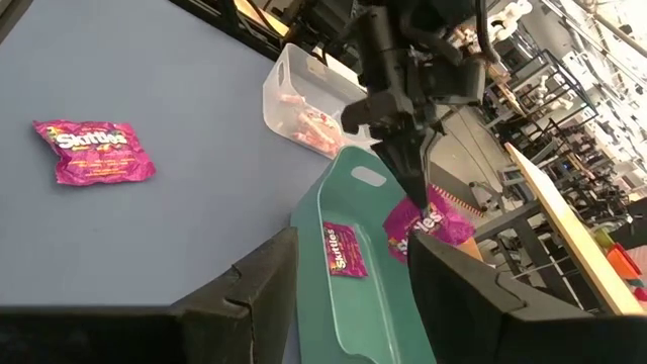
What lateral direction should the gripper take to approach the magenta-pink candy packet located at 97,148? Left.
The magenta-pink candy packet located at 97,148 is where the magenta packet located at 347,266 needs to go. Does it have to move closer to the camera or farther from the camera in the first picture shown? Closer.
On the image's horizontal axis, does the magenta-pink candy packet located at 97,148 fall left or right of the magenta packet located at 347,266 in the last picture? Left.
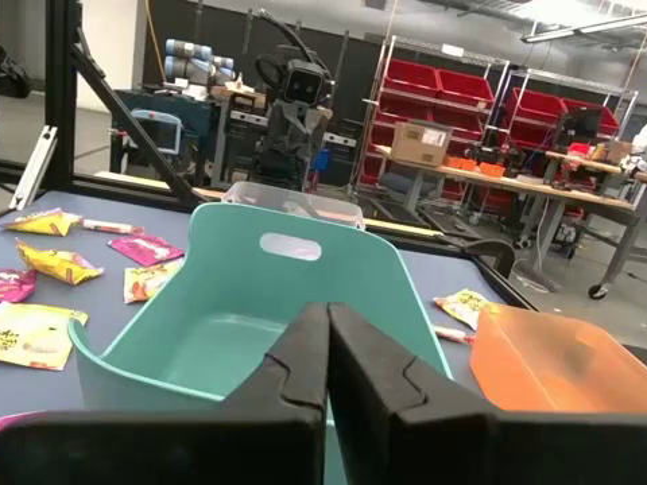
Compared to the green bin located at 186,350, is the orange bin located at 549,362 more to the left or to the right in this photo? Right.
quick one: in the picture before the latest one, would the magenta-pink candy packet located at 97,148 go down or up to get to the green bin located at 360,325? Down.
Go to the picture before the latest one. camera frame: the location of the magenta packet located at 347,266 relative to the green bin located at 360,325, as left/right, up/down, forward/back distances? Left 1.4 cm, up 6.4 cm, forward 3.3 cm.
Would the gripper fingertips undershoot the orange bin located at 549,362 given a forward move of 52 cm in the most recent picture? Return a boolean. False
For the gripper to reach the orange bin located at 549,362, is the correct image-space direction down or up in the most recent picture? Down.
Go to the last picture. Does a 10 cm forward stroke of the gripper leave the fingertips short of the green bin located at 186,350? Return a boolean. True
